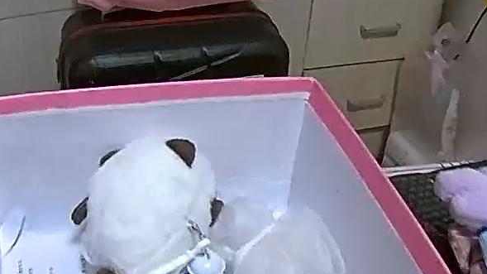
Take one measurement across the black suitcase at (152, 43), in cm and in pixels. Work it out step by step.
True size ≈ 34.6 cm
Edge pixels: (60, 49), (281, 36)
Size in pixels = √((281 − 60)² + (49 − 36)²) = 221 px
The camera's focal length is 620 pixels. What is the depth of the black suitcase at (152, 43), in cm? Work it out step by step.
Depth = focal length × true size / size in pixels = 620 × 34.6 / 221 = 97.1 cm
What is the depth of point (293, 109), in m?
0.375
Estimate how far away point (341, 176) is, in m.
0.340
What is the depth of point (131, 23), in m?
0.934
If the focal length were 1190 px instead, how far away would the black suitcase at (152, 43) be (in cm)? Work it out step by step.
Depth = focal length × true size / size in pixels = 1190 × 34.6 / 221 = 186.3 cm
